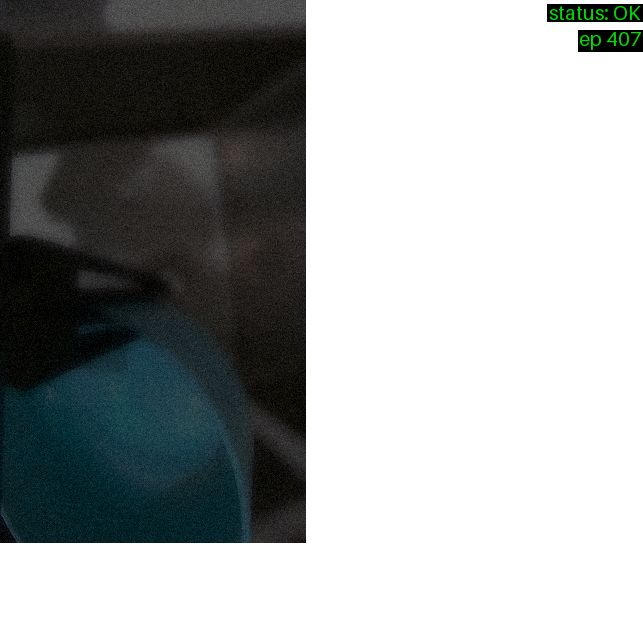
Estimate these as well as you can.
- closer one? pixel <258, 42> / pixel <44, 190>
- pixel <258, 42>
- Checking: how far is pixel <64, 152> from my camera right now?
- 14.7 inches
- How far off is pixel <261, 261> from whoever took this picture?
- 14.8 inches
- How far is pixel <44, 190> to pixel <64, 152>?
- 2.2 inches
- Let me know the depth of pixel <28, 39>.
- 6.7 inches
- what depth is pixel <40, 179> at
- 14.6 inches
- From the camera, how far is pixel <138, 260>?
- 17.0 inches
